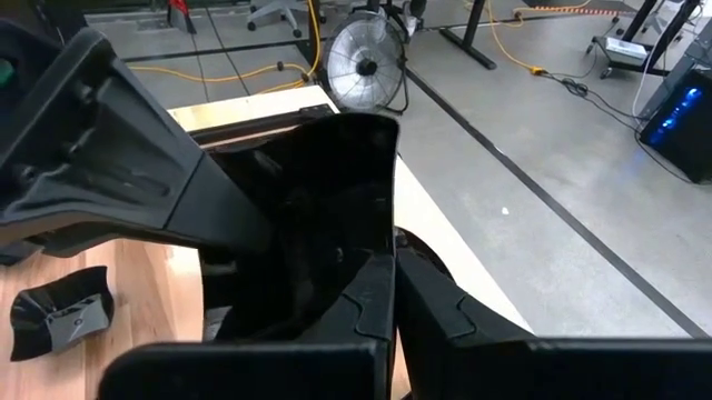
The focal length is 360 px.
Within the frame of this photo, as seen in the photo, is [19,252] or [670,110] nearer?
[19,252]

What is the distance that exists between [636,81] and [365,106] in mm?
2448

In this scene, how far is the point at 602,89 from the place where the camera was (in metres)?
2.793

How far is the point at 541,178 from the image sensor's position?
2.007 m

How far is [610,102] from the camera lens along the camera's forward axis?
2658 mm

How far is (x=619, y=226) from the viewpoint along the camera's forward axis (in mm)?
1806

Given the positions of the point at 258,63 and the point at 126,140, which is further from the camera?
the point at 258,63

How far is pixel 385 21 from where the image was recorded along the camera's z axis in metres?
1.933

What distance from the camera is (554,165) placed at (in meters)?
2.107

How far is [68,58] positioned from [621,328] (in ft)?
5.906

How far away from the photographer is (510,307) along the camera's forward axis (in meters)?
0.295

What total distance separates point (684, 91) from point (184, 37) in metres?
3.402

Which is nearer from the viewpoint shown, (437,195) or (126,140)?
(126,140)

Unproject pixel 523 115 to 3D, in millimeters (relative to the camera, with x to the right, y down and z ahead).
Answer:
(1101, -582, 2457)

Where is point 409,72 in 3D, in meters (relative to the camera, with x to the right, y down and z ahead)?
(0.359, -0.964, 2.726)

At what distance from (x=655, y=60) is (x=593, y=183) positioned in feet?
5.150

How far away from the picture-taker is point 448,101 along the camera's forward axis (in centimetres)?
248.5

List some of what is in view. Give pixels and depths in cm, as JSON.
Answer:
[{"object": "glossy black plate", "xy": [333, 211], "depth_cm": 14.4}]
